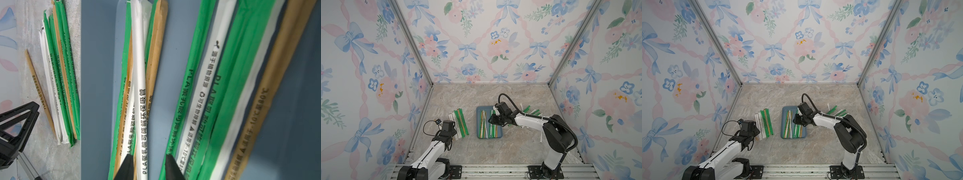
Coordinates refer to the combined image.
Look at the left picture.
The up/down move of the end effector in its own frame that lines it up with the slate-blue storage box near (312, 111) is 3.8 cm up.
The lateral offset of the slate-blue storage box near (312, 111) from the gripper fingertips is 9.7 cm right.
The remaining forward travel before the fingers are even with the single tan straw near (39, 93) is 20.9 cm.
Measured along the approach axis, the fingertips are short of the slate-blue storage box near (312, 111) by 0.6 cm.
